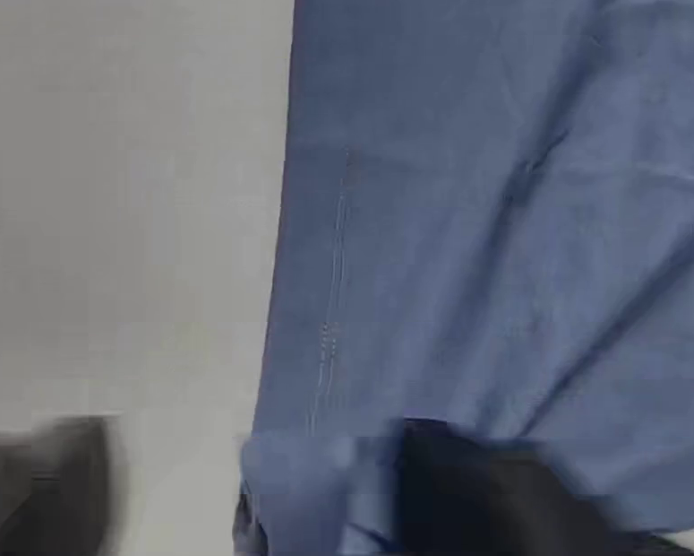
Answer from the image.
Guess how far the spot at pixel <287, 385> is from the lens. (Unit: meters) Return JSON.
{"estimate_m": 0.148}
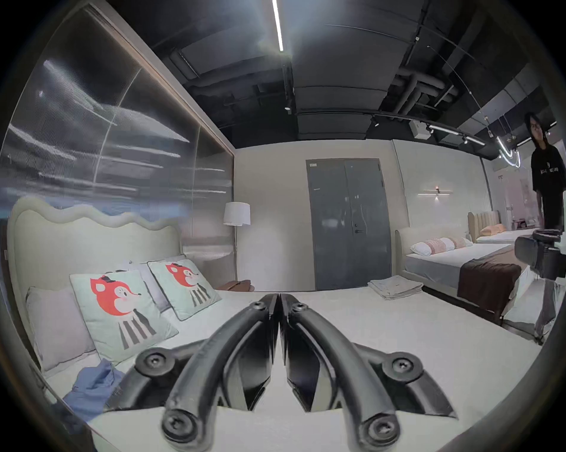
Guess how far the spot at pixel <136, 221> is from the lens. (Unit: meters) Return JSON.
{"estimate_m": 0.955}
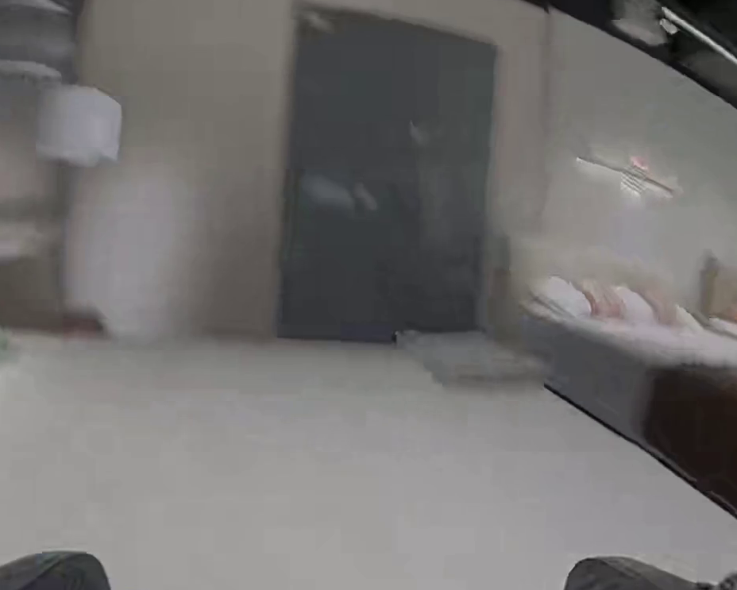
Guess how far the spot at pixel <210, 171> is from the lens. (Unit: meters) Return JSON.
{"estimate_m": 2.613}
